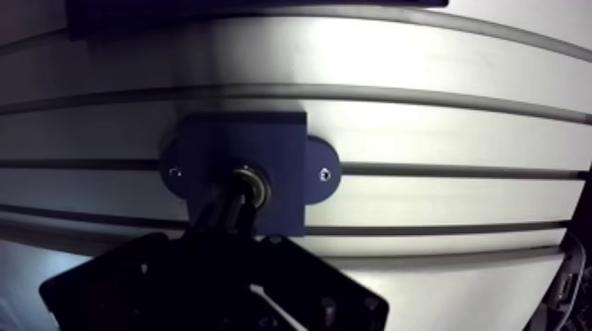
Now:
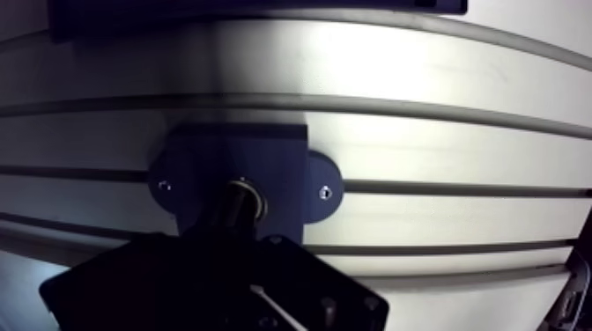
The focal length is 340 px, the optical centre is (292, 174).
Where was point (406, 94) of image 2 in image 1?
[397, 82]
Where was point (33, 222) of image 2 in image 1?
[46, 213]
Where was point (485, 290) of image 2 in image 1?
[482, 269]
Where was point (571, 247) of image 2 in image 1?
[565, 229]
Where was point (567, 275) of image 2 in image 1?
[562, 256]
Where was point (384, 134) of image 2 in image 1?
[378, 119]
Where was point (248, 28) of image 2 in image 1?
[246, 25]
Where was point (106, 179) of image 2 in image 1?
[118, 168]
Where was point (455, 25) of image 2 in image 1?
[441, 18]
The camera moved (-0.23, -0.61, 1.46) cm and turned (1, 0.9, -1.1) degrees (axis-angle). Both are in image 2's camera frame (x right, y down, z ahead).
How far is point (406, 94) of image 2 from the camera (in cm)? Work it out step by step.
Match in image 1: (397, 82)
Lens distortion: too large to triangulate
Estimated depth ≈ 17.5 cm
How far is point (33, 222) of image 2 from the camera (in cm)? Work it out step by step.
Match in image 1: (46, 213)
Lens distortion: too large to triangulate
Estimated depth ≈ 23.1 cm
